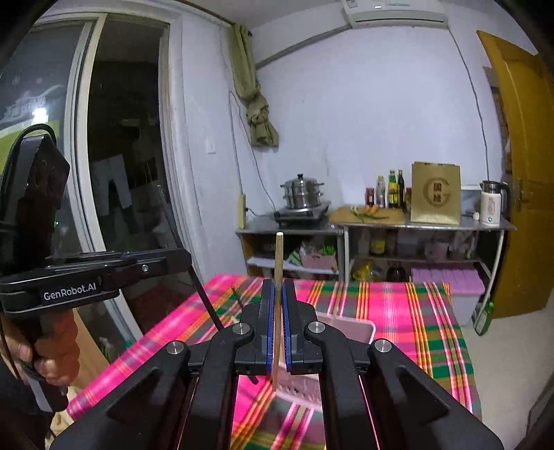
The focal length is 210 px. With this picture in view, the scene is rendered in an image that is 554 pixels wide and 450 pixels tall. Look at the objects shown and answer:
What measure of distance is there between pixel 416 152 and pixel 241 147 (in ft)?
4.099

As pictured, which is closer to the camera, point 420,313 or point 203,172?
point 420,313

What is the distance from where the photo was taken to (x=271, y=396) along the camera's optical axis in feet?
0.959

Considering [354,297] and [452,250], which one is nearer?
[354,297]

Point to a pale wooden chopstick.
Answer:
(277, 263)

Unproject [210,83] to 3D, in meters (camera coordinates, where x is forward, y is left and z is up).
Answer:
(1.126, 0.438, 0.994)

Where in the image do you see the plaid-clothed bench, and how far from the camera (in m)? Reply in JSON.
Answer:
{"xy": [416, 312], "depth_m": 0.413}

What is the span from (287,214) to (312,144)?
2.047 ft

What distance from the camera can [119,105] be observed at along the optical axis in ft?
6.008

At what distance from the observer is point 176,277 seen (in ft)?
7.101

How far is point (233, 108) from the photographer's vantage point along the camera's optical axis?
1.343m

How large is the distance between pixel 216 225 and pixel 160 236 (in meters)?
1.514

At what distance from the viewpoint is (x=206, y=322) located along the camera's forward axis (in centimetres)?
52.2

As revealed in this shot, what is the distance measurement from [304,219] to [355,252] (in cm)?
44.9

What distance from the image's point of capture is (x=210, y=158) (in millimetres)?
1234

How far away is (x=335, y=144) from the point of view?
4.671 ft

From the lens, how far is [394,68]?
99.7 cm

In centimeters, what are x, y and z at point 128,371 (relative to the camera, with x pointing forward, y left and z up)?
(33.0, 34.6, -32.7)

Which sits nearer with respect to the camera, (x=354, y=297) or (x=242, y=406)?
(x=242, y=406)

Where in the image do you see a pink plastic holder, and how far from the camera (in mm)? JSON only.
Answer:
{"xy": [359, 328], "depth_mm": 274}
